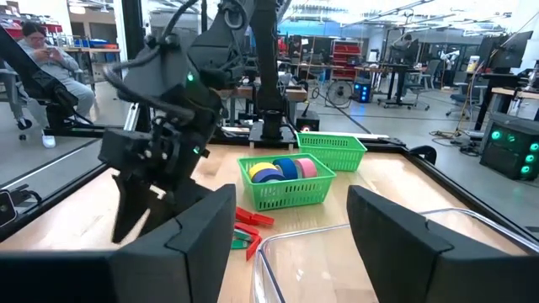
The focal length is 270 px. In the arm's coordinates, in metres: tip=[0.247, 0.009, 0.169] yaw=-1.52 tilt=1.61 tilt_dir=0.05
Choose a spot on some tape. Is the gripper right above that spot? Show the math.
Tape: at (281, 170)
Spot straight below the gripper: below the picture
Offset right in the picture ≈ 0.016 m
Offset up in the picture ≈ 0.343 m
Picture right, in the arm's axes = (cos(yaw), sin(yaw)) = (cos(-1.52), sin(-1.52)) = (0.051, -0.999)
Picture up, in the arm's axes = (-sin(yaw), cos(yaw)) = (0.999, 0.051)
Move = offset right × picture right + offset up × picture up = 0.016 × (0.051, -0.999) + 0.343 × (0.999, 0.051) = (0.343, 0.002) m
Target = tip + move = (0.247, 0.009) + (0.343, 0.002) = (0.590, 0.011) m
Length of the move = √(0.343² + 0.002²) = 0.343 m
Lined up (within 0.02 m)? 0.343 ≥ 0.02, so no
